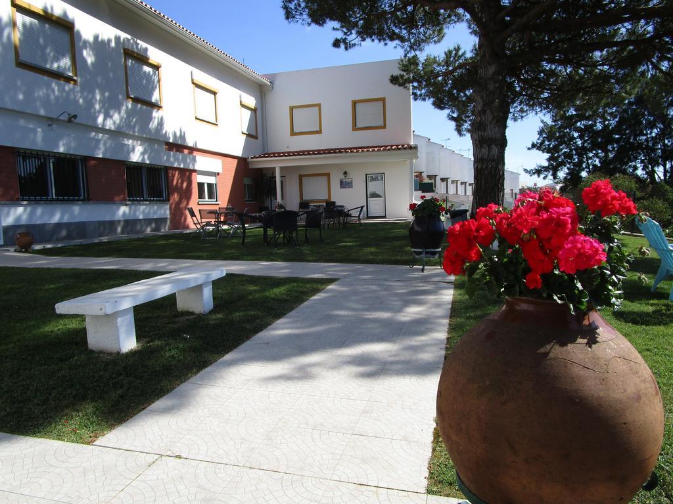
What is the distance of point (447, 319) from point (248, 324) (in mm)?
1906

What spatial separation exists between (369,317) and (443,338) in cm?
90

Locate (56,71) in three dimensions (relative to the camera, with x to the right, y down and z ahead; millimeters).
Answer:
(-6988, -4508, 11352)

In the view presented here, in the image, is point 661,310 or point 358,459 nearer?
point 358,459

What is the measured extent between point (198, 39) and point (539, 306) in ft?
58.0

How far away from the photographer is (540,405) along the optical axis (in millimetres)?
1337

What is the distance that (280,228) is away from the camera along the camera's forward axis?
32.7ft

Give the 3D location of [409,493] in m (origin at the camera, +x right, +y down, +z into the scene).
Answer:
(0.29, 0.98, 1.84)

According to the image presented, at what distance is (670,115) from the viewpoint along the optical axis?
79.5 ft

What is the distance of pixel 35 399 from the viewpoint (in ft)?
8.91

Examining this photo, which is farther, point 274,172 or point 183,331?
point 274,172

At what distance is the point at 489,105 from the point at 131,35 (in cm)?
1125

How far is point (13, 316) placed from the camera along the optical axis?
15.1ft

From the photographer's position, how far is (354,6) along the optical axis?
9.84 meters

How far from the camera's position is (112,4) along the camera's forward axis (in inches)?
520

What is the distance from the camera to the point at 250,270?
23.9ft

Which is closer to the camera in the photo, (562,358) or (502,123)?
(562,358)

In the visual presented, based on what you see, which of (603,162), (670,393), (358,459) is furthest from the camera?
(603,162)

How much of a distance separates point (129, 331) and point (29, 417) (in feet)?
3.70

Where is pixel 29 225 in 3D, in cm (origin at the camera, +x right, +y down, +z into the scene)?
(-736, -64, 1091)

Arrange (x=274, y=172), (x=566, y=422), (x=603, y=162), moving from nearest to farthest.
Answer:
(x=566, y=422), (x=274, y=172), (x=603, y=162)

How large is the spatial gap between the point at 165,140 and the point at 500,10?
35.7ft

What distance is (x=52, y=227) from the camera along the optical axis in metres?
11.5
